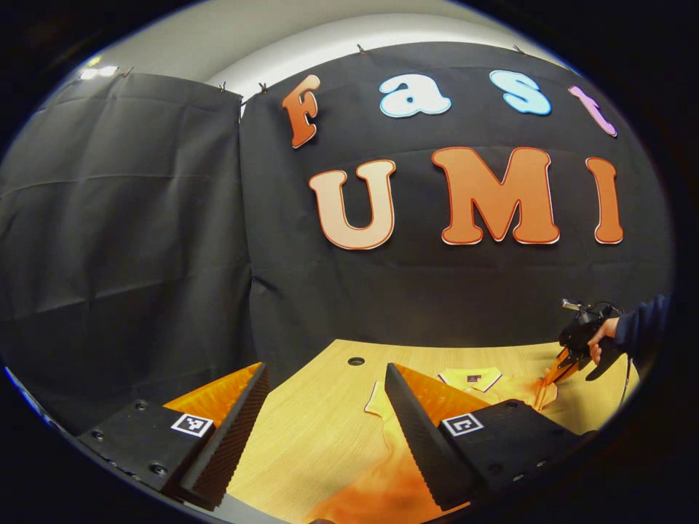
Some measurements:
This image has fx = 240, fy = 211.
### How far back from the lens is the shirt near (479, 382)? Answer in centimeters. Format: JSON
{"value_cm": 48.2}

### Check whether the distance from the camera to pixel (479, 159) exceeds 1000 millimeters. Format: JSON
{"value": false}

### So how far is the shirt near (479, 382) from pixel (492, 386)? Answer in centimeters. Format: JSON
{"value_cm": 4.3}

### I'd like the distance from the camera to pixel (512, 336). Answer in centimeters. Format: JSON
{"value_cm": 62.2}

